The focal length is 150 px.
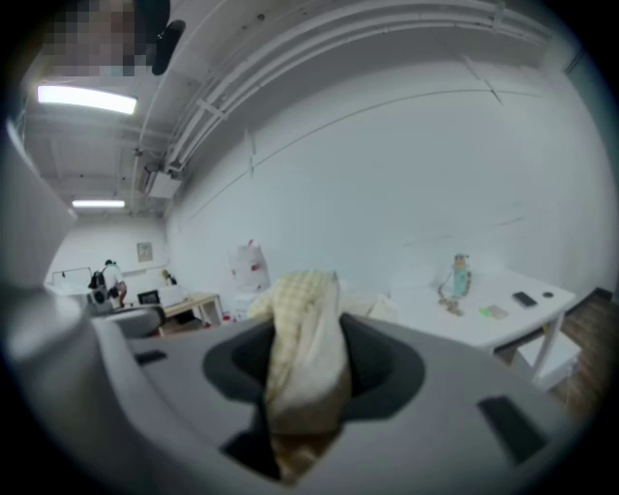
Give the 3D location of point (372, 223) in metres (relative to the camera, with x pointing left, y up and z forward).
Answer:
(-0.409, 0.134, 0.960)

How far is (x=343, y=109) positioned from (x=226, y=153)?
1.635 metres

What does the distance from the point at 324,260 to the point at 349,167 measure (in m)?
0.737

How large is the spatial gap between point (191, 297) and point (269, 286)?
169.4cm

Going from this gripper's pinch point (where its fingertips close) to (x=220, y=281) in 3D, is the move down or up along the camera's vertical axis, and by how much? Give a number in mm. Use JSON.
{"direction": "down", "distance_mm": 513}

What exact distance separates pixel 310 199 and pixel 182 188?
3317 mm

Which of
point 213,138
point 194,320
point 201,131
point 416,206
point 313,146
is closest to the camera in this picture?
point 416,206

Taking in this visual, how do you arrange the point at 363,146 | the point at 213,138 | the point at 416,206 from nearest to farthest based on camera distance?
the point at 416,206
the point at 363,146
the point at 213,138

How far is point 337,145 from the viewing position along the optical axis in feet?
3.349

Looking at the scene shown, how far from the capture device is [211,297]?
1891 mm

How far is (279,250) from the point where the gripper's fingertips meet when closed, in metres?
1.266

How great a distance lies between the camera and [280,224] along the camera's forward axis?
1308 mm

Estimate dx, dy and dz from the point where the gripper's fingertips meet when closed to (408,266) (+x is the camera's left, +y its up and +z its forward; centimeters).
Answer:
(-64.4, -10.3, 76.4)

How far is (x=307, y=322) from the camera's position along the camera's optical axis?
0.291 feet

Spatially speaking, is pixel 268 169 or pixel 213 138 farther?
pixel 213 138

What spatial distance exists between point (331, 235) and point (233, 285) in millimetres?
1465

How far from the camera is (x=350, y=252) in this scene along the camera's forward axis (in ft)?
3.426

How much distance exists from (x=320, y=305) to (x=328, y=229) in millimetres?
1030

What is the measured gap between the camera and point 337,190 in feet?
3.459

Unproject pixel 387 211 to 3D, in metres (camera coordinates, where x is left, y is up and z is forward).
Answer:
(-0.498, 0.216, 0.912)

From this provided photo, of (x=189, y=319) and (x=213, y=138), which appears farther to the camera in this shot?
(x=189, y=319)

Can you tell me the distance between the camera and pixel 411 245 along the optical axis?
85.6 cm

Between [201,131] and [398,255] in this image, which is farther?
[201,131]

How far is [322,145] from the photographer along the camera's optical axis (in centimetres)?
107.1

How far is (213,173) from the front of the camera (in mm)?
1832

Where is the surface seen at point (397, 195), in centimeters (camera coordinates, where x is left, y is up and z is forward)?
(-56.5, 31.8, 87.2)

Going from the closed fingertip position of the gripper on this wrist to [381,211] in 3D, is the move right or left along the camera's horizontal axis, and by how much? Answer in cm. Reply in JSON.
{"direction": "right", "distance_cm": 46.9}
